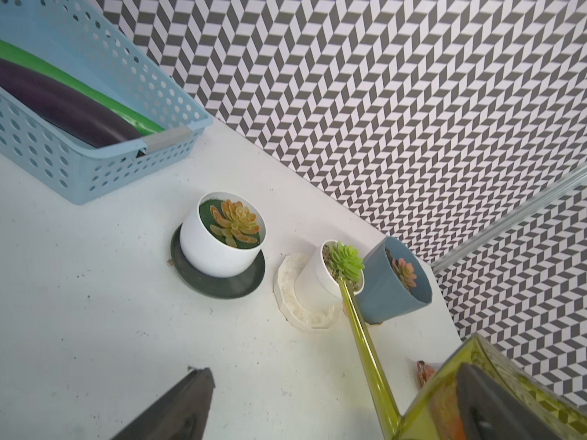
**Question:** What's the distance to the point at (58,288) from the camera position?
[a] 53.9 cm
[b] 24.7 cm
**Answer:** b

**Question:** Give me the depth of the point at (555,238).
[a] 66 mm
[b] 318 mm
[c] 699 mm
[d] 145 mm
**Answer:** c

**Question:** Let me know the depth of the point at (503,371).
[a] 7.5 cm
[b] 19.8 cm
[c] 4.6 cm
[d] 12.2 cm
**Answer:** b

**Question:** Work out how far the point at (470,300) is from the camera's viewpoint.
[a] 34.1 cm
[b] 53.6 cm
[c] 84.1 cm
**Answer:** c

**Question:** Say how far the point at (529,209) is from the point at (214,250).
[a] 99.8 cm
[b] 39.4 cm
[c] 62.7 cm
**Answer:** a

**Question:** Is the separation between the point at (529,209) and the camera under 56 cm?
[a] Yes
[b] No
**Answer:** b

